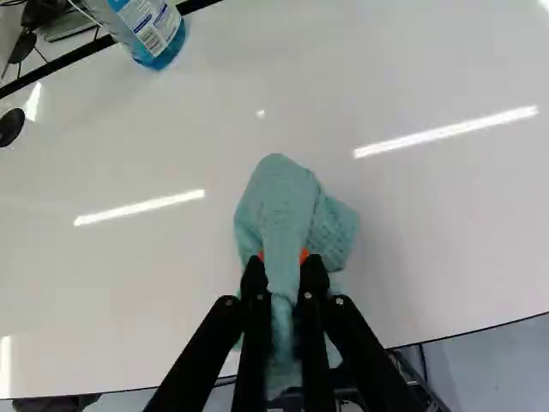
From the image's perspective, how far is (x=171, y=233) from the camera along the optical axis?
0.295 m

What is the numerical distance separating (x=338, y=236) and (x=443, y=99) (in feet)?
0.860

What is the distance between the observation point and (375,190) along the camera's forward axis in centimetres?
26.2

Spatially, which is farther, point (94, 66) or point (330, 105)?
point (94, 66)

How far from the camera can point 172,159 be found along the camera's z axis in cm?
32.0

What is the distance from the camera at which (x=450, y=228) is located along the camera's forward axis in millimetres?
239

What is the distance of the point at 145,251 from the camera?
0.296m

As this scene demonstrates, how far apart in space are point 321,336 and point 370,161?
0.233m

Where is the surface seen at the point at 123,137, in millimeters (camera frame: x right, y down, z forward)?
(-272, -127, 344)

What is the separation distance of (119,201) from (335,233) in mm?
339

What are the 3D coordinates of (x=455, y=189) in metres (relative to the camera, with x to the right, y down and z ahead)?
(0.209, -0.028, 0.247)

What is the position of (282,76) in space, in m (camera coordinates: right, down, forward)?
(-0.001, -0.211, 0.318)

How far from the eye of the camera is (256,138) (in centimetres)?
30.3

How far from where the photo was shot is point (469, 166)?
24.9 cm

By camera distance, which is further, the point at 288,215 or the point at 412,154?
the point at 412,154

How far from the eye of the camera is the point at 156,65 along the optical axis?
0.350m

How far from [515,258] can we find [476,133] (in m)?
0.157

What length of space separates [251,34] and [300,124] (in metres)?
0.196

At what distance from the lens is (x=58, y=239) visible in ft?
1.064

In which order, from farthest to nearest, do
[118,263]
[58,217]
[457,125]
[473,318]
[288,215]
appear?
[58,217] > [118,263] > [457,125] > [473,318] > [288,215]

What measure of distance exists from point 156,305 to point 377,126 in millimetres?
388

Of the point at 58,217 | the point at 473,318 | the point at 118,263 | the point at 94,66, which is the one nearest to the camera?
the point at 473,318

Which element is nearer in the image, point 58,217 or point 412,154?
point 412,154
